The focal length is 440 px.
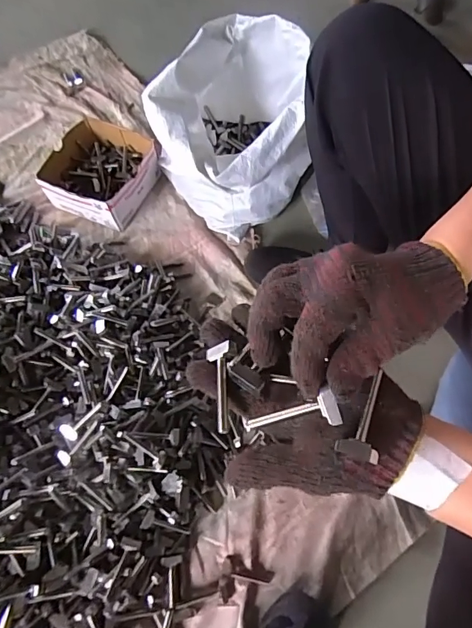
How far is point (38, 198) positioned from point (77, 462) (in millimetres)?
454

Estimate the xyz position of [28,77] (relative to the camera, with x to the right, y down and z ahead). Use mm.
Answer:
(-408, -481, 907)

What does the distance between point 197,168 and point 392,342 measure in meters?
0.401

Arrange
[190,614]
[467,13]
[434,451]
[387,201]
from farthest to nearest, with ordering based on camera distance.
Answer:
[467,13] → [190,614] → [387,201] → [434,451]

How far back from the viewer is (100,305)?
66.7 cm

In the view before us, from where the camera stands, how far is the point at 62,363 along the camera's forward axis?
65.4 cm

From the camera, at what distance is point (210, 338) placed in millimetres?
335

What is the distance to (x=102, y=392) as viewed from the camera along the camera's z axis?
63.6 cm

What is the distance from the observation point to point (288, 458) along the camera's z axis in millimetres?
292

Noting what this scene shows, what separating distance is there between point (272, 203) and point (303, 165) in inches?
3.33

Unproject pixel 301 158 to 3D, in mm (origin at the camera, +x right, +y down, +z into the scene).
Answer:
(104, -246, 659)

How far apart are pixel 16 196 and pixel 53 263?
0.179 m

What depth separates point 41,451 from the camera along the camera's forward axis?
60.7 centimetres

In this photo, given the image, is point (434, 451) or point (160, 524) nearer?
point (434, 451)

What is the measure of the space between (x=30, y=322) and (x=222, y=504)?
368mm

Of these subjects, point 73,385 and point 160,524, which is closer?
point 160,524

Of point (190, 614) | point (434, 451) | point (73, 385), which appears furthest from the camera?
point (73, 385)

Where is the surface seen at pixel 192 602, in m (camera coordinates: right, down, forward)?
(-0.045, 0.338, 0.573)

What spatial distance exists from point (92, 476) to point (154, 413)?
0.099 m

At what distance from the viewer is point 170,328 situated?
68.5cm

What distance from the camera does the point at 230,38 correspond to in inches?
24.63

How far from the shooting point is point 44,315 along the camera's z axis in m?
0.682
